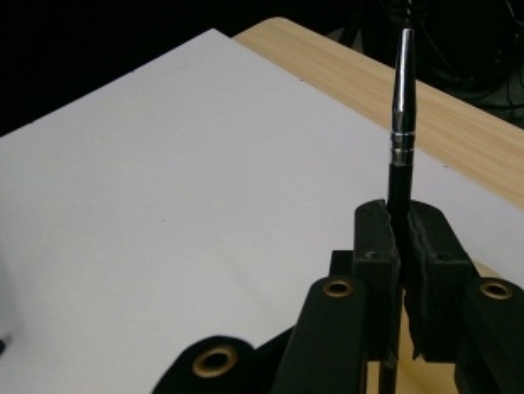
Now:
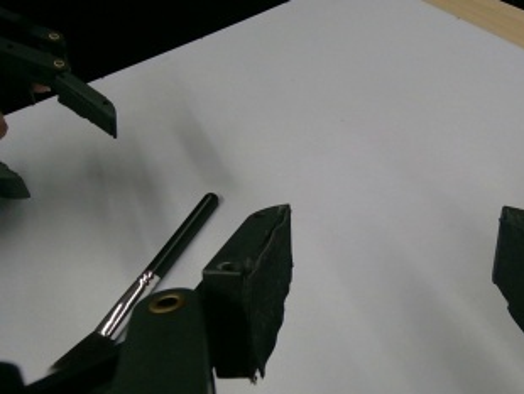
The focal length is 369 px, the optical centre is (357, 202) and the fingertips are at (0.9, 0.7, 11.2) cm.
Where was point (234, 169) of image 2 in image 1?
[28, 311]
